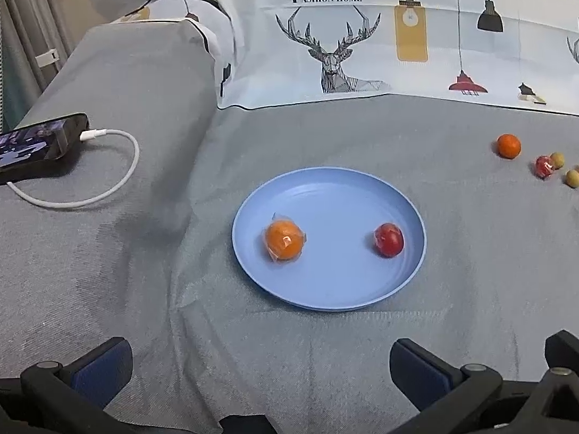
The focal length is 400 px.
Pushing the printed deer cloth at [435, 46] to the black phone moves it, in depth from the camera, closer
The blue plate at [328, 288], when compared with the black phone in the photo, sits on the right.
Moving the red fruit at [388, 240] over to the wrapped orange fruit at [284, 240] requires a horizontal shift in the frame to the left.
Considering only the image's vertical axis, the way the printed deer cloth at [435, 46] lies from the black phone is up.
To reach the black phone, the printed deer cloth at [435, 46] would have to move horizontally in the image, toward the left.
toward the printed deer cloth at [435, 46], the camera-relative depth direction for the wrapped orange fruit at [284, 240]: farther
